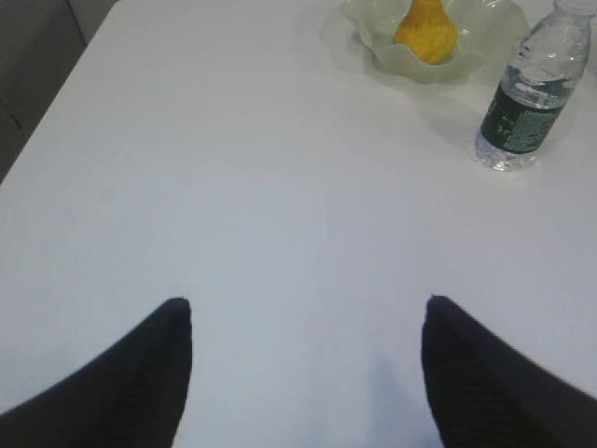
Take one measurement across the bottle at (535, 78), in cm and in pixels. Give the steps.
Physical span ~ 5.8 cm
Endpoints: (508, 63), (568, 97)
Apparent span = sqrt((568 - 508)**2 + (97 - 63)**2) = 69 px
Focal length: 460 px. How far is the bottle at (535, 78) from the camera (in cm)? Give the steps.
Depth = focal length * physical span / apparent span = 460 * 5.8 / 69 = 38.7 cm
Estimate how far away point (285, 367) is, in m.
0.34
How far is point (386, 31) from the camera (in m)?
0.62
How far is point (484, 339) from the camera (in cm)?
9.5
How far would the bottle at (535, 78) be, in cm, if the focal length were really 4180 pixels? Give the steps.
Depth = focal length * physical span / apparent span = 4180 * 5.8 / 69 = 351.4 cm
